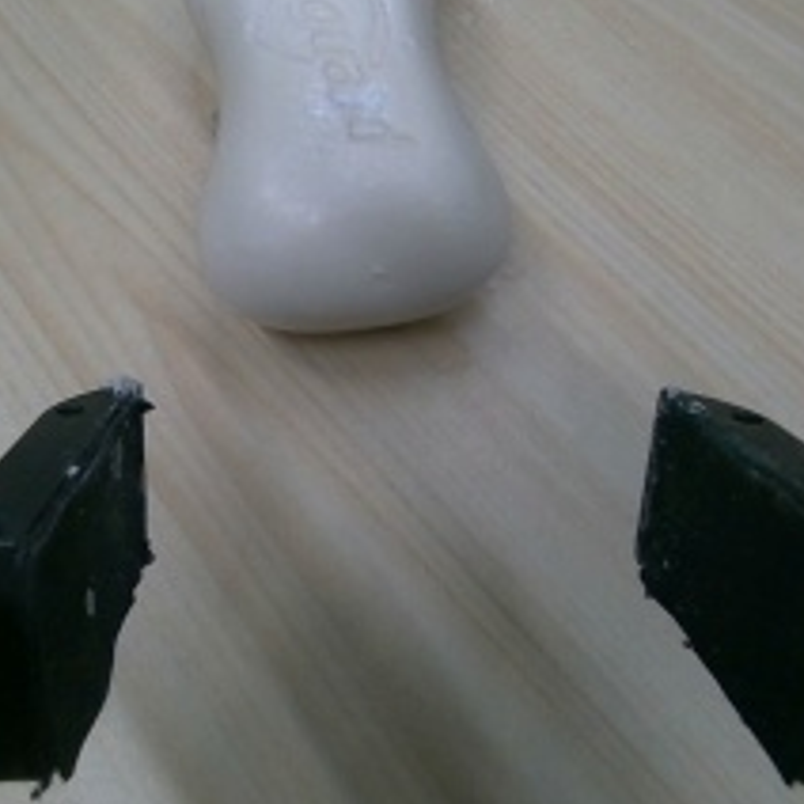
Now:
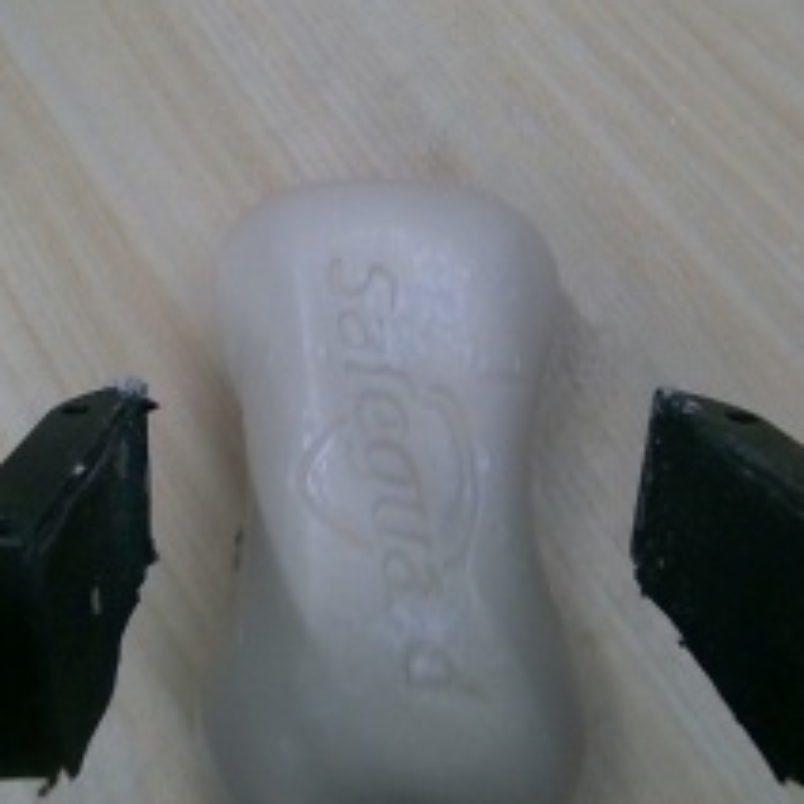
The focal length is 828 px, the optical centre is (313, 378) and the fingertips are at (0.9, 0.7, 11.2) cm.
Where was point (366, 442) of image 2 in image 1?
[300, 1]
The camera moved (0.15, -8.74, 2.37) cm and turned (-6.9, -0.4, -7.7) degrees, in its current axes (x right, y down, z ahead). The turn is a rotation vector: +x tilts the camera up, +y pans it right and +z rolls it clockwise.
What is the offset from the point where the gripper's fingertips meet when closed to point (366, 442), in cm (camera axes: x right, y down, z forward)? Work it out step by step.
In image 1: (300, 1)
Lens distortion: small
Without the rotation = (300, 1) rotated by (6.9, 0.4, 7.7) degrees = (366, -125)
Disparity in y = -125 − 442 = -567 px
Pixels from centre = -125 − 378 = -503 px
Depth = (focal length × move down − pixels from centre × move ahead) / disparity = (828 × (-8.74) − (-503) × 2.37) / (-567) = (-7236.72 − (-1192.11)) / (-567) = -6044.61 / (-567) = 10.7 cm
Right of the camera = (x − centre x) × depth / focal length = (366 − 313) × 10.7 / 828 = 0.7 cm
Down from the camera = (y − centre y) × depth / focal length = (442 − 378) × 10.7 / 828 = 0.8 cm
Offset = (right, down, depth) − fingertips = (0.7, 0.8, 10.7) − (0.9, 0.7, 11.2) = (-0.2, 0.1, -0.5) cm
Would the fingertips close on that exact spot? yes
